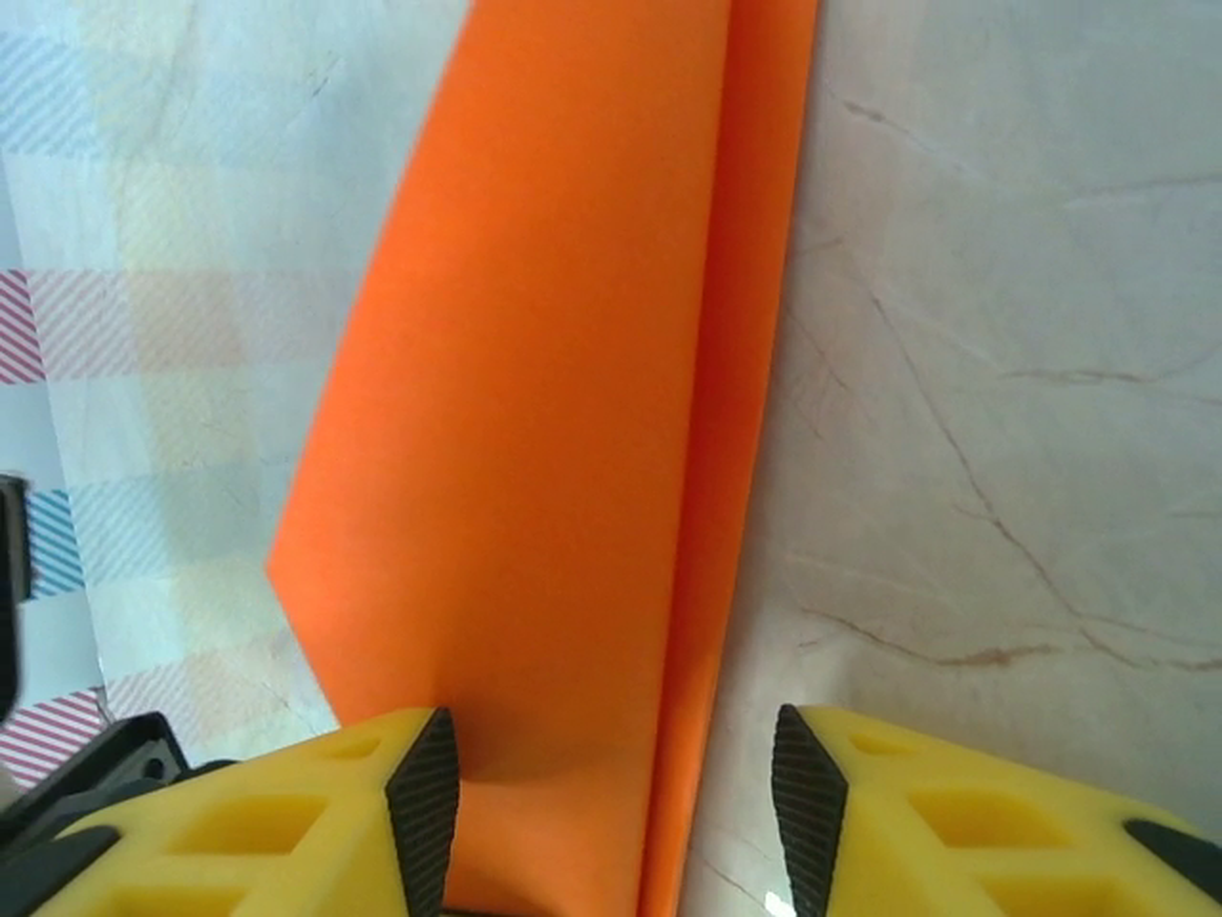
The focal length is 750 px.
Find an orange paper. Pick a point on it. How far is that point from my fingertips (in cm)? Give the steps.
Where the fingertips would meet: at (614, 744), depth ≈ 9.3 cm
Orange paper: at (506, 545), depth ≈ 9.3 cm
Forward = object depth - fingertip depth = 9.3 - 9.3 = 0.0 cm
Right of the fingertips ≈ -1.3 cm
Down from the fingertips ≈ -2.5 cm
Total distance = √(forward² + right² + down²) = √(0.0² + (-1.3)² + (-2.5)²) = 2.8 cm
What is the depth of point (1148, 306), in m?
0.066
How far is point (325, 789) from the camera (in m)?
0.070
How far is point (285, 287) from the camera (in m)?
0.203
